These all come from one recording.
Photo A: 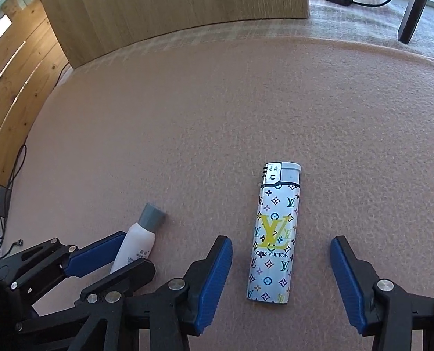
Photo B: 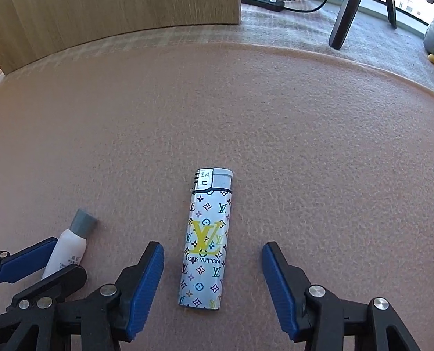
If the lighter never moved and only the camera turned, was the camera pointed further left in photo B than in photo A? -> no
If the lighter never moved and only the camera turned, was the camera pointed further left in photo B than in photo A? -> no
